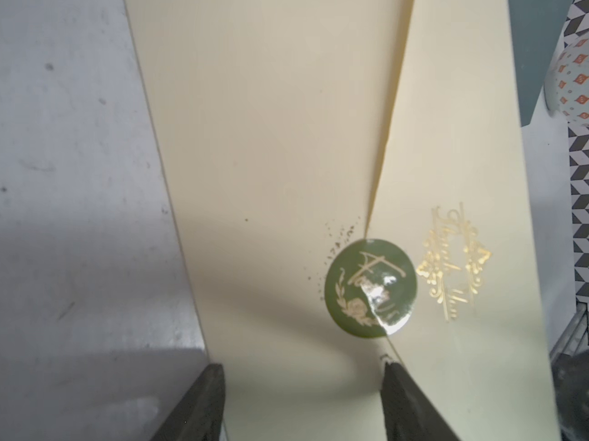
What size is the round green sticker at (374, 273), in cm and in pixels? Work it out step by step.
Actual size ≈ 3.1 cm
Edges: (354, 335), (386, 240)
Apparent size = sqrt((386 - 354)^2 + (335 - 240)^2) = 100 px
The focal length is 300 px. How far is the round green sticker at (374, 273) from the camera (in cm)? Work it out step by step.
Distance = focal length * actual size / apparent size = 300 * 3.1 / 100 = 9.3 cm
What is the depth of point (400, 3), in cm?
9.0
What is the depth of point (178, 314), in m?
0.09
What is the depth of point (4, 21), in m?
0.07
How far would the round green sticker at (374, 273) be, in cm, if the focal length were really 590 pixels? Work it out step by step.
Distance = focal length * actual size / apparent size = 590 * 3.1 / 100 = 18.3 cm
